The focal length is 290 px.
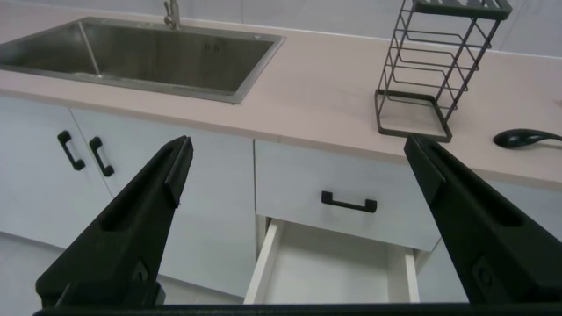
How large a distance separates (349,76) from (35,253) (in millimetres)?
1258

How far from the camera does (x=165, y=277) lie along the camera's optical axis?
40.08 inches

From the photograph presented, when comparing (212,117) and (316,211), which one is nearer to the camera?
(212,117)

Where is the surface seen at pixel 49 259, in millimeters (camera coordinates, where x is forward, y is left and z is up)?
(1065, 841, -352)

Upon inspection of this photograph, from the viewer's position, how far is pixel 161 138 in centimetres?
55.6

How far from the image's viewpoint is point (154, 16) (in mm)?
989

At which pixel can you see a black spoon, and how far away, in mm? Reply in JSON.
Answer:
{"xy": [527, 139], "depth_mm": 464}

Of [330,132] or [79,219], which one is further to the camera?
[79,219]

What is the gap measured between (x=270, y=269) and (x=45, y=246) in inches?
37.33

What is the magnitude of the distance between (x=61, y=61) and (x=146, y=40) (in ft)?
0.84

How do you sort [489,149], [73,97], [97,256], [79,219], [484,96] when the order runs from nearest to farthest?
[97,256], [489,149], [73,97], [484,96], [79,219]

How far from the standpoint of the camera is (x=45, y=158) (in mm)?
698

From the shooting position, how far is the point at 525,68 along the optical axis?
2.541ft

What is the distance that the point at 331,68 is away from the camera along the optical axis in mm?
686

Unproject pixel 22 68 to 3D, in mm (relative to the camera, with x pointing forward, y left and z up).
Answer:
(641, 566, 210)

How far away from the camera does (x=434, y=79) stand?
0.68 meters

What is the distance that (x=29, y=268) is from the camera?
3.423 feet

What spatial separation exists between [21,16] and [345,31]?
1.05 m

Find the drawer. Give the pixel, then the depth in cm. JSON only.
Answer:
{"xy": [334, 272], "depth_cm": 72.8}
